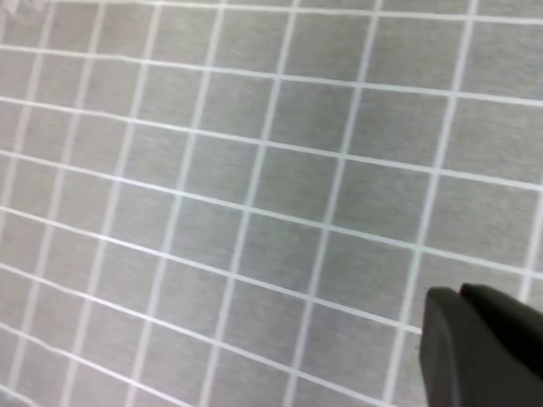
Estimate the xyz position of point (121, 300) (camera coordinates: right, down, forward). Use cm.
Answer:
(-8.6, 5.0, 31.6)

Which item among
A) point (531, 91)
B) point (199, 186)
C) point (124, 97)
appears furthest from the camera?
point (124, 97)

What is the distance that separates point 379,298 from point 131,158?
0.572ft

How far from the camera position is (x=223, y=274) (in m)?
0.29

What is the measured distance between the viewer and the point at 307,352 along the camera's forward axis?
26.7 cm

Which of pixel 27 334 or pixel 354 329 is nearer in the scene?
pixel 354 329

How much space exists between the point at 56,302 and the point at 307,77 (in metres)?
0.21

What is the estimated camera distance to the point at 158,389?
0.982 feet

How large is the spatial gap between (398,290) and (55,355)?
219 mm

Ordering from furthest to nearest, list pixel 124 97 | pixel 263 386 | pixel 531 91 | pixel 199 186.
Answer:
pixel 124 97
pixel 199 186
pixel 263 386
pixel 531 91

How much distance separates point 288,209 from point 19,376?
0.700 ft

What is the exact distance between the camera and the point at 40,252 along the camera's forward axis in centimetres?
34.6

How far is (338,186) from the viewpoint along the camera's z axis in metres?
0.27

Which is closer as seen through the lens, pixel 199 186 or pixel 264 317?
pixel 264 317

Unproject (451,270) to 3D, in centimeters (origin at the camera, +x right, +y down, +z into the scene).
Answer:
(8.9, 2.4, 24.4)

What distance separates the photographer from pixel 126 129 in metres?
0.33

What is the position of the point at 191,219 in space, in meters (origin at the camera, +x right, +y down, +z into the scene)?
(-0.042, 0.001, 0.303)

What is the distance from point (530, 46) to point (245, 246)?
6.73 inches

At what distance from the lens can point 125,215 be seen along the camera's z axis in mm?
323

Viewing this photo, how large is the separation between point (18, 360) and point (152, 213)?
138 mm

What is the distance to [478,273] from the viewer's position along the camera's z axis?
9.41 inches

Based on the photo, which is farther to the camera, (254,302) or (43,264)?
(43,264)

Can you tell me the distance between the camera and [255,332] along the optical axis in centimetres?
27.9
